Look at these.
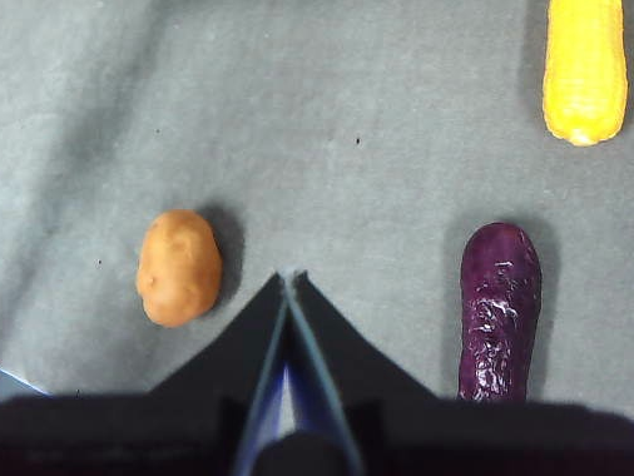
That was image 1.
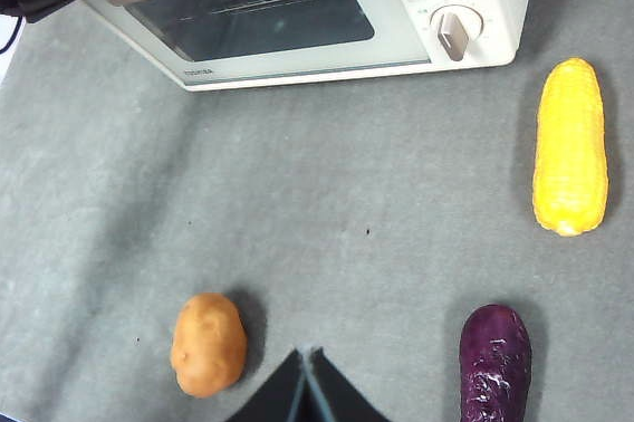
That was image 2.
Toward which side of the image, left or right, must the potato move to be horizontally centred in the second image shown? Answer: right
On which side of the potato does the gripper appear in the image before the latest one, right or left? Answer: right
